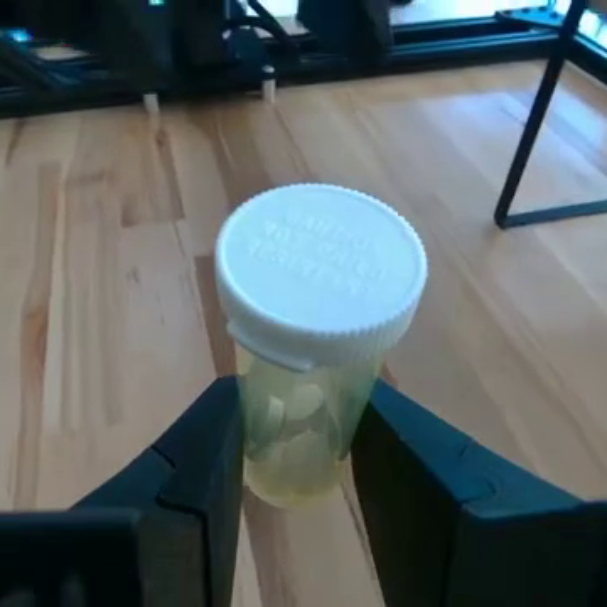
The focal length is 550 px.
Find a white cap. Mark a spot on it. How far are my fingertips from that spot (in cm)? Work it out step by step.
Where the fingertips would meet: pixel (300, 398), depth ~ 10.9 cm
White cap: pixel (321, 250), depth ~ 7.1 cm
Forward = object depth - fingertip depth = 7.1 - 10.9 = -3.8 cm
Right of the fingertips ~ -0.1 cm
Down from the fingertips ~ -2.6 cm
Distance = sqrt(forward**2 + right**2 + down**2) = sqrt((-3.8)**2 + (-0.1)**2 + (-2.6)**2) = 4.6 cm
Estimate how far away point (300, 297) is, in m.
0.07
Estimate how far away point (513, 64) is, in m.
0.52
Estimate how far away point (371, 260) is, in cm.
7.1
